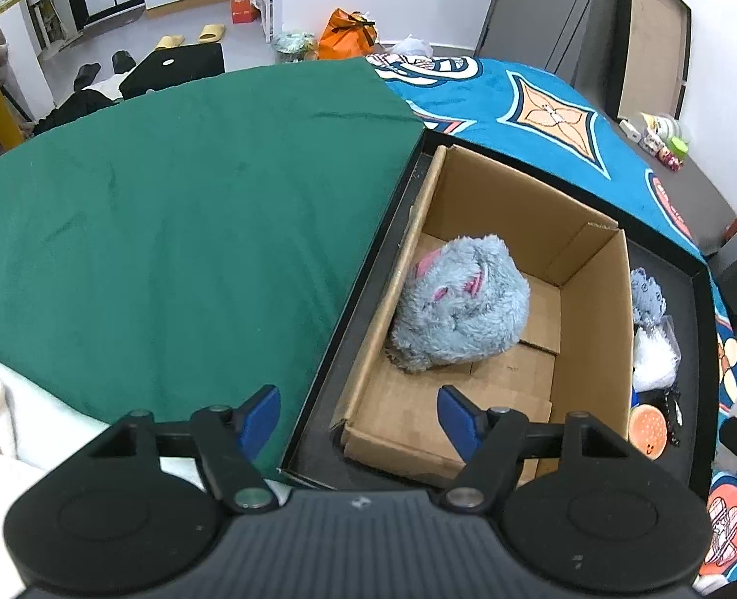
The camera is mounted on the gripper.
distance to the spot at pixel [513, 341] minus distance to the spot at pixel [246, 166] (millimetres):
-138
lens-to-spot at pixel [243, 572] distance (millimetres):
39
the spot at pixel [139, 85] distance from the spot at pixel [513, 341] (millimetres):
1114
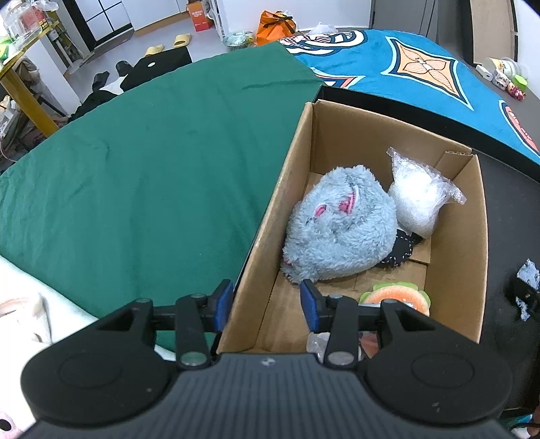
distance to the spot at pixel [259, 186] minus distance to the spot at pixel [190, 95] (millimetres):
-95
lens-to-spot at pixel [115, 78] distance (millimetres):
1307
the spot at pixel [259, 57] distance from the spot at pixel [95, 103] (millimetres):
911
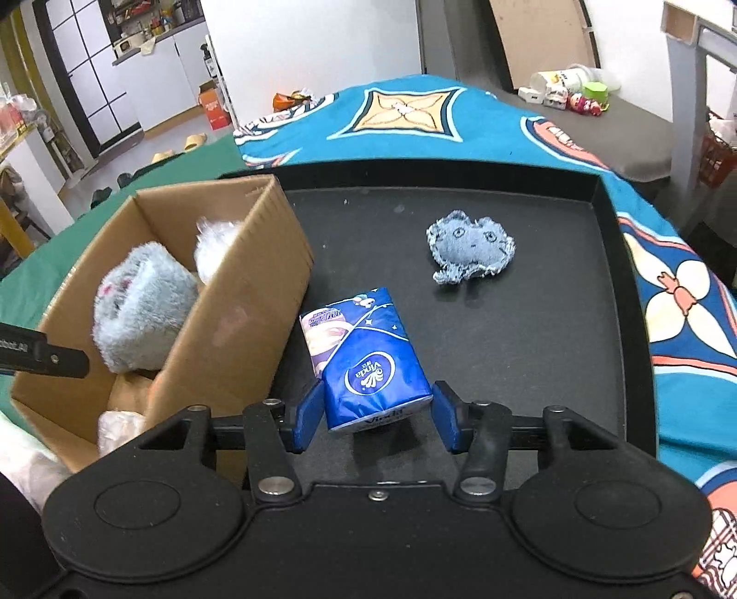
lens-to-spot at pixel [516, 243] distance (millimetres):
254
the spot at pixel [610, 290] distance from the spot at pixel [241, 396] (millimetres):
256
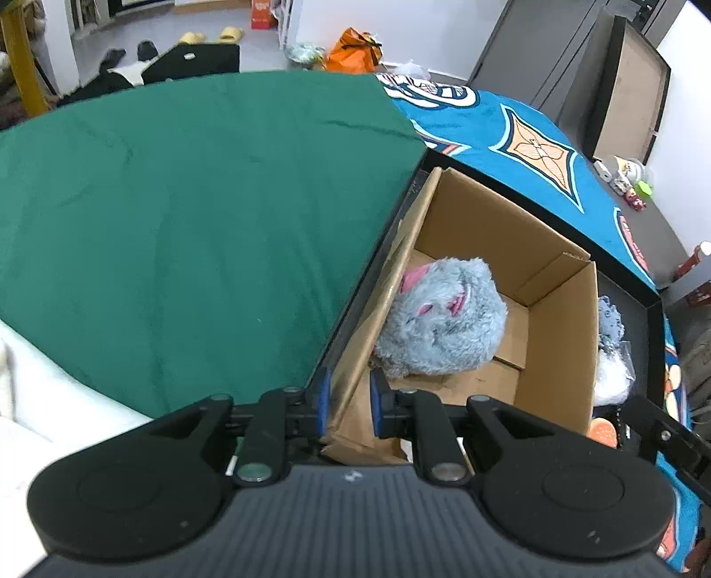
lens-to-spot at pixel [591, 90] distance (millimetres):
491
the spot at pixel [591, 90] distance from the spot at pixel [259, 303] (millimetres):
816
